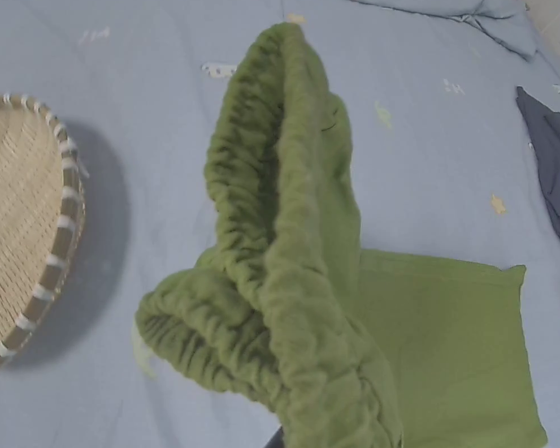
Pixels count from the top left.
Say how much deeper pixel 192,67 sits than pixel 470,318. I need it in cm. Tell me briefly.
9.0 cm behind.
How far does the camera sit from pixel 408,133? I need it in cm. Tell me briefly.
Looks like 39.9 cm.
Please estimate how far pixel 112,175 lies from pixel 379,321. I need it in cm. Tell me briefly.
It's about 32.8 cm.
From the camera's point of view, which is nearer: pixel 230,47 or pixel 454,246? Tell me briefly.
Pixel 454,246 is closer.
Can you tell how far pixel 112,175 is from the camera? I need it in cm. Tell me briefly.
It's roughly 31.0 cm from the lens.
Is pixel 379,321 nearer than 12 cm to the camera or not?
no
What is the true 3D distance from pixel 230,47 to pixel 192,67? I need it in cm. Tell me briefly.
6.8 cm
